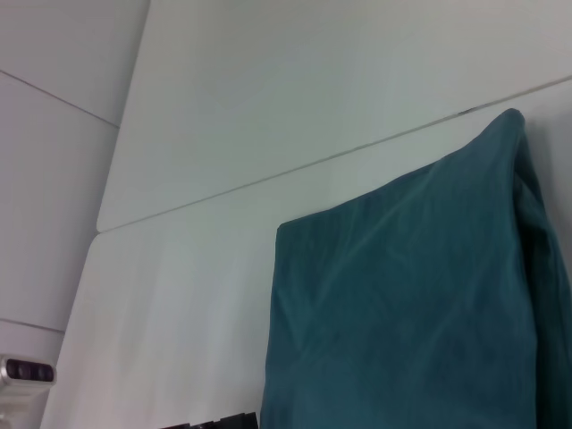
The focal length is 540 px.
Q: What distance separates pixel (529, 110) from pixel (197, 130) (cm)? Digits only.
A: 49.3
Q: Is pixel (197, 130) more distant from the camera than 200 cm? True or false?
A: False.
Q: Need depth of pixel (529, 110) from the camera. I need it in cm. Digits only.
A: 40.3
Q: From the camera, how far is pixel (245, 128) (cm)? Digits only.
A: 68.7
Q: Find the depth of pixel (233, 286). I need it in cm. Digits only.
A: 59.4
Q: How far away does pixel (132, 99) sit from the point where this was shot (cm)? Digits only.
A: 101.2
